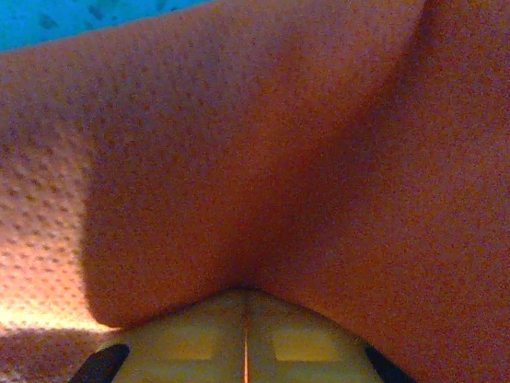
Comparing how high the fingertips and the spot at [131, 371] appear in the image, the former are higher.
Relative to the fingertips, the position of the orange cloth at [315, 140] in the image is higher.
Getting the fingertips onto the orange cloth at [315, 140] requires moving 15 mm to the right, 45 mm up and 5 mm forward.
